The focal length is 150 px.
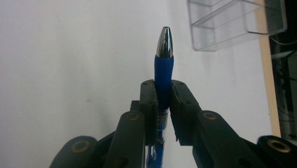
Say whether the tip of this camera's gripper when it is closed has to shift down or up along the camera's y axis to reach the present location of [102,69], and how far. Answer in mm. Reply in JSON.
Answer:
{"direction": "up", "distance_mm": 23}

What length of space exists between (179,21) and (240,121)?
0.22 metres

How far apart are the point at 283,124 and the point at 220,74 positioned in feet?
6.09

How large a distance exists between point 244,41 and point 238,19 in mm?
45

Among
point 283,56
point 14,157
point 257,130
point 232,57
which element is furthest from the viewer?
point 283,56

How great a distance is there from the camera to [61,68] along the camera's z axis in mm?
160

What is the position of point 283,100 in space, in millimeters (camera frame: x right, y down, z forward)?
(1413, 175, 1580)

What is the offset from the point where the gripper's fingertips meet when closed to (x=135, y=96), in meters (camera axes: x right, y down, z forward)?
(-0.025, 0.010, 0.084)

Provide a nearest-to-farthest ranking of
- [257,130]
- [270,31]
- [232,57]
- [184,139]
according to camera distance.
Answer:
[184,139], [270,31], [232,57], [257,130]

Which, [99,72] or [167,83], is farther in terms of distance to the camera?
[99,72]

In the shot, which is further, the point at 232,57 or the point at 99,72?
the point at 232,57

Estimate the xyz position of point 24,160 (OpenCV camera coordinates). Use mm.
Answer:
(-115, 72, 141)

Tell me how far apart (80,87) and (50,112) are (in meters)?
0.04

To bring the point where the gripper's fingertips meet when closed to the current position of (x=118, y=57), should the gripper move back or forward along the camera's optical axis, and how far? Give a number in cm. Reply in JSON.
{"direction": "forward", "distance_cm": 7.7}

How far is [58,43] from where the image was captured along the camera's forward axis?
0.16m

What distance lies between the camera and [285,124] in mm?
1551

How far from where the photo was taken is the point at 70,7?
0.17 metres

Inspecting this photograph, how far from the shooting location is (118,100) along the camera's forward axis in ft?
0.61

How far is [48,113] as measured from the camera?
152mm

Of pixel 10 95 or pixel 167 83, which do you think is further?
pixel 10 95

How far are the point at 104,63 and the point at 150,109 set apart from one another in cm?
12.5

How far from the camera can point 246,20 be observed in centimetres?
17.4

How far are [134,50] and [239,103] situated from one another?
230 millimetres

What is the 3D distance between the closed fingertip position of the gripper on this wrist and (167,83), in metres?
0.02

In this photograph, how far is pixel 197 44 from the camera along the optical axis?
0.819 ft

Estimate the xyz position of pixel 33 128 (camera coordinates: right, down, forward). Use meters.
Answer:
(-0.110, 0.043, 0.146)

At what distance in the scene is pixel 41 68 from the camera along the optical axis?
0.497ft
